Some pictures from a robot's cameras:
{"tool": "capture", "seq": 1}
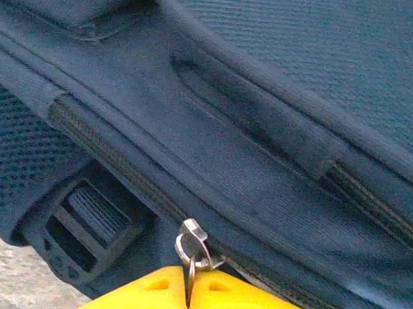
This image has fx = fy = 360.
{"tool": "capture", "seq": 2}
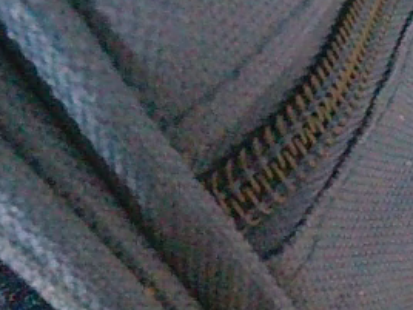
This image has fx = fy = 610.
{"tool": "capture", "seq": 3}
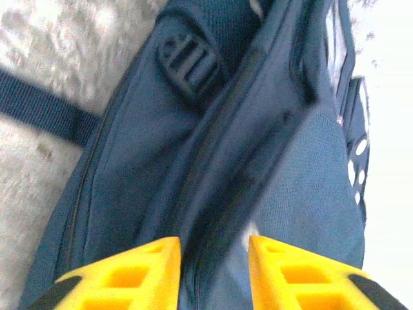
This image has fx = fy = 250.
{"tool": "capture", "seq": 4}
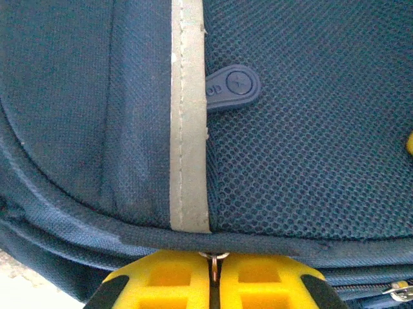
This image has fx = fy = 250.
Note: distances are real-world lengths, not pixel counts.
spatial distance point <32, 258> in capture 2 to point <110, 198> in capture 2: 11 mm
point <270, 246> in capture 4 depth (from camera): 74 mm
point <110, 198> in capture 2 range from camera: 65 mm
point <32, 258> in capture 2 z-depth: 58 mm
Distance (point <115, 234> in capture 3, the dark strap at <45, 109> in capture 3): 82 mm
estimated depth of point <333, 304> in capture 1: 93 mm
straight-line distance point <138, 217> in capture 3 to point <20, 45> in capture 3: 112 mm
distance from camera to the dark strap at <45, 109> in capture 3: 144 mm
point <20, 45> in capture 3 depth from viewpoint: 132 mm
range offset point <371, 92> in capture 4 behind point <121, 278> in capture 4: 43 mm
